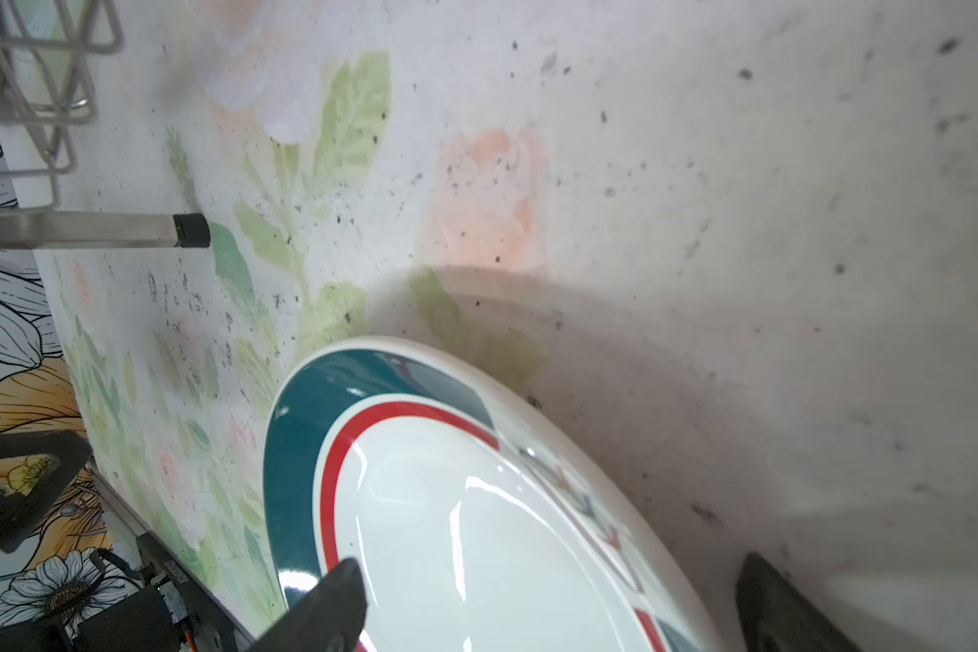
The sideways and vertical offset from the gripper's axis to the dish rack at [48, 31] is 13.1 inches left and 5.2 inches up.
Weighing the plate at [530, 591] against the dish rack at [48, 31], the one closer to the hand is the plate.
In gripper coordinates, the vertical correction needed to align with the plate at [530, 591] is 1.5 inches down.
